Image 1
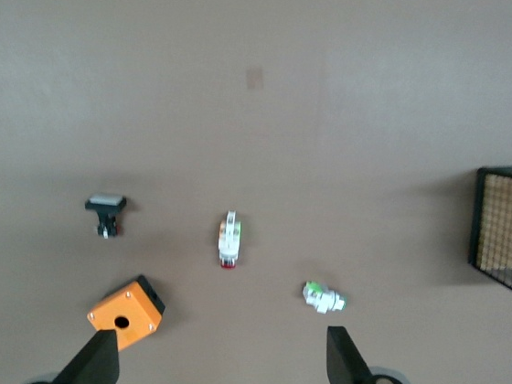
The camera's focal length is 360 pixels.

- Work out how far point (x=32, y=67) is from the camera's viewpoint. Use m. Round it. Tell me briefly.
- The photo places point (x=32, y=67) at a depth of 0.50 m.
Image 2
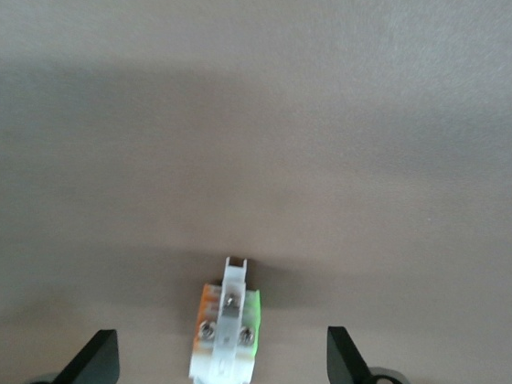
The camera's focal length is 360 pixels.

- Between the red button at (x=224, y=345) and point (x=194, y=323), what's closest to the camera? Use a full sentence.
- When the red button at (x=224, y=345) and point (x=194, y=323) are compared by distance to the camera, the closer is the red button at (x=224, y=345).
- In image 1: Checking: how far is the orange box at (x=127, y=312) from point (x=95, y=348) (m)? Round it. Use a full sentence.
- The distance from the orange box at (x=127, y=312) to point (x=95, y=348) is 0.41 m.
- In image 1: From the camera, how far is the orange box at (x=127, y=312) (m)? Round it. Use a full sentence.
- The orange box at (x=127, y=312) appears at a camera distance of 0.50 m.
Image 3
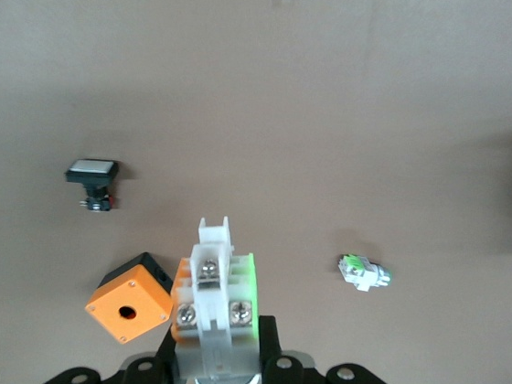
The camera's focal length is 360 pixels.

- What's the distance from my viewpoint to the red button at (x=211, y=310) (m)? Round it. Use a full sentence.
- The distance between the lens and the red button at (x=211, y=310) is 0.12 m.
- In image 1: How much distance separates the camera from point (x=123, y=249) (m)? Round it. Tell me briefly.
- The depth at point (x=123, y=249) is 0.55 m.
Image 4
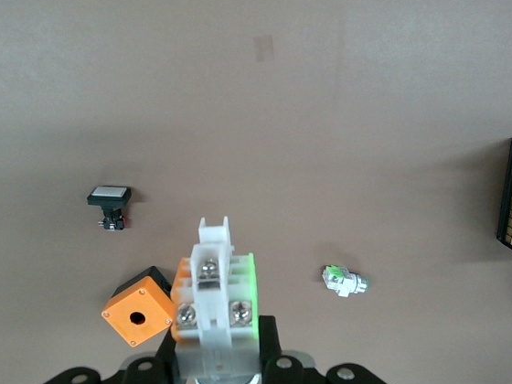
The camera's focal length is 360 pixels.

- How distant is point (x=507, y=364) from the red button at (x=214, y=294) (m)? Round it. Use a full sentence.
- The distance from the red button at (x=214, y=294) to point (x=507, y=364) is 0.72 m.
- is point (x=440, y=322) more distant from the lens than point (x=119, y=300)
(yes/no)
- yes
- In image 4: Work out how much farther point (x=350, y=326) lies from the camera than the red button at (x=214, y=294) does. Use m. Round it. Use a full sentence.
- Seen from the camera, point (x=350, y=326) lies further off than the red button at (x=214, y=294) by about 0.46 m.
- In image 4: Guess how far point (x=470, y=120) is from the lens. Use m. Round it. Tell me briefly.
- Point (x=470, y=120) sits 0.49 m from the camera.
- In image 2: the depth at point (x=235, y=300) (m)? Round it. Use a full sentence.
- From where the picture was taken, point (x=235, y=300) is about 0.16 m away.
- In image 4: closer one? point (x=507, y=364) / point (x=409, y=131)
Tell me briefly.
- Depth-wise, of point (x=507, y=364) and point (x=409, y=131), the nearer is point (x=409, y=131).
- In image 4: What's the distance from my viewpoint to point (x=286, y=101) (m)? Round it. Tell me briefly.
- The range from the camera to point (x=286, y=101) is 0.47 m.
